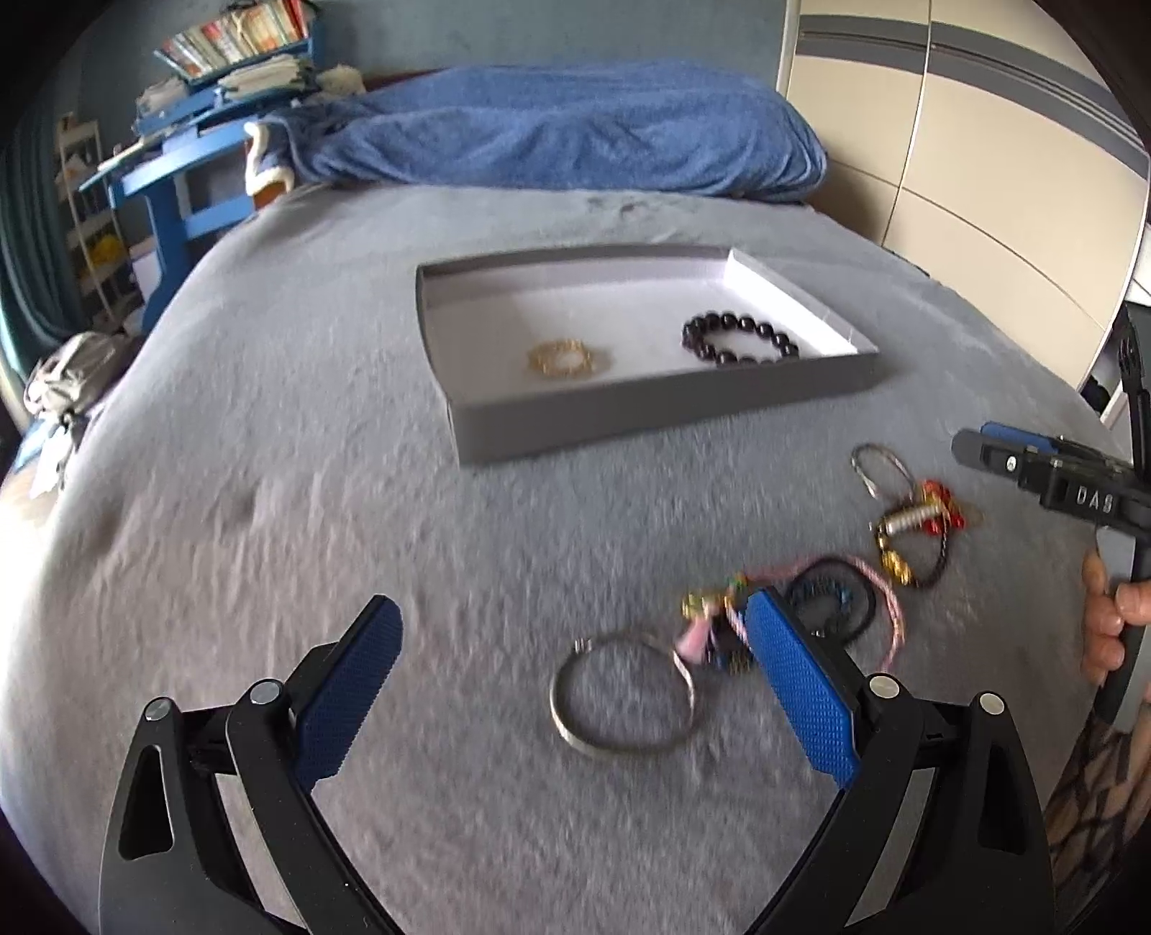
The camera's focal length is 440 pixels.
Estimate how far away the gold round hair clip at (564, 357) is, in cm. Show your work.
True size ≈ 3.8 cm
Opposite edges: (529, 360), (593, 356)
Size in the image = √((593 - 529)² + (360 - 356)²) = 64 px
Distance from the camera = focal length × true size / size in the image = 440 × 3.8 / 64 = 26.1 cm
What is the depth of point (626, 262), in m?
0.345
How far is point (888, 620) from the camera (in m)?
0.151
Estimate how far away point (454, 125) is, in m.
0.713
